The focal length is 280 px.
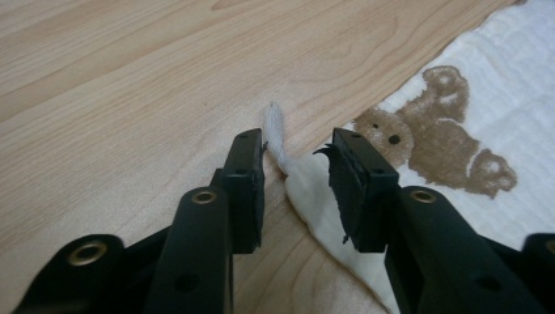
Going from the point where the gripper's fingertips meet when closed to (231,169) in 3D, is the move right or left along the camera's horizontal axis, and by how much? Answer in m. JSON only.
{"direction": "left", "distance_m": 0.023}

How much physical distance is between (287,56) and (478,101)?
99mm

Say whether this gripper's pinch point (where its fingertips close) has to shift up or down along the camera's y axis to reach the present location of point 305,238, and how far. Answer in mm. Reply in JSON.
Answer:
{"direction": "down", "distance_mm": 26}

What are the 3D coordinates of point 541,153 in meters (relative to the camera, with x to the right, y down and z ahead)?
(0.125, -0.001, 0.132)

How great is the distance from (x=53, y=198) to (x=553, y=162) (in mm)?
218

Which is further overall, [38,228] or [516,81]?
[516,81]

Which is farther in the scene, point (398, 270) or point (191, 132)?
point (191, 132)

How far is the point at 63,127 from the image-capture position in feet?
0.401

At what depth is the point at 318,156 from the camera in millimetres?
122

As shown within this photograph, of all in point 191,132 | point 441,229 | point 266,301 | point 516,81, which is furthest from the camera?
point 516,81

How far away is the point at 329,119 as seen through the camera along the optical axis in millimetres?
132

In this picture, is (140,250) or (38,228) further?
(38,228)

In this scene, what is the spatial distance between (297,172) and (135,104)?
80 millimetres

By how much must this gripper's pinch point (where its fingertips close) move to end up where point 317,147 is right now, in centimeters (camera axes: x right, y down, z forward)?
(0.8, -1.1, 1.4)

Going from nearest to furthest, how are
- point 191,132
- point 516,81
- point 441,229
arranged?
point 441,229
point 191,132
point 516,81

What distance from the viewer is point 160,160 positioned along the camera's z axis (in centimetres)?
11.9

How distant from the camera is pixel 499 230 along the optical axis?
0.117 metres

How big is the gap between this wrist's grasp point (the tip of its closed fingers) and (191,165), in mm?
47

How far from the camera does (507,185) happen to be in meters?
0.125

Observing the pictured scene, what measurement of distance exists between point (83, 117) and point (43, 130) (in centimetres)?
1.6

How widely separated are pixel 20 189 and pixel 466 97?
0.671ft

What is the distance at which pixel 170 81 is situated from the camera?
134 millimetres

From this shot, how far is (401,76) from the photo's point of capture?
145 millimetres

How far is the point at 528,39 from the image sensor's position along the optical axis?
0.529 feet

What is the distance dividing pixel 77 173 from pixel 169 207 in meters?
0.041

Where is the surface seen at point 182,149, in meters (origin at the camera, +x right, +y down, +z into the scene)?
(-0.040, -0.003, 0.122)

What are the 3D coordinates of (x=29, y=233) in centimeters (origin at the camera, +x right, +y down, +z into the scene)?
(-9.2, 2.9, 10.5)
